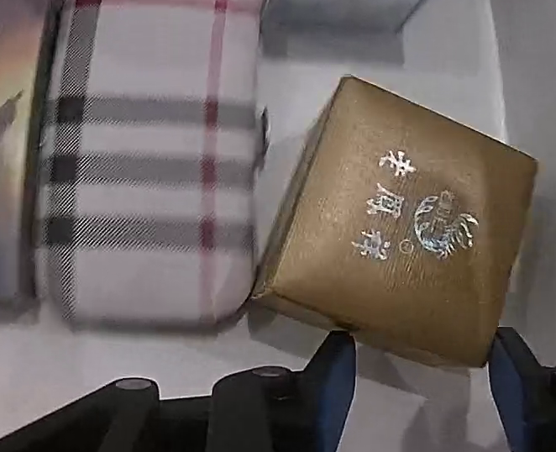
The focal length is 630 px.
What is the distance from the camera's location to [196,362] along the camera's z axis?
0.192 metres

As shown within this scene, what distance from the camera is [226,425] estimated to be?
3.42 inches

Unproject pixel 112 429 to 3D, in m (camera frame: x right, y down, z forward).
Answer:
(-0.025, 0.029, 0.085)

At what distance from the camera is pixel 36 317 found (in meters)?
0.187

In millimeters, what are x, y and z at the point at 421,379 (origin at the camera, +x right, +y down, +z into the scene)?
(46, 52, 201)

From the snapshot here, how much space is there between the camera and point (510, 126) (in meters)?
0.217

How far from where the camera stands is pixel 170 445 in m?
0.095

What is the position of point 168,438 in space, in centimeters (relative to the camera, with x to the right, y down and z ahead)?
(-1.9, 3.3, 9.4)

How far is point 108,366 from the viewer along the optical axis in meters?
0.188

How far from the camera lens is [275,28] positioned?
214mm

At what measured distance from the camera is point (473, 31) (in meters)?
0.223

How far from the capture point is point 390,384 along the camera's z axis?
19.9 centimetres
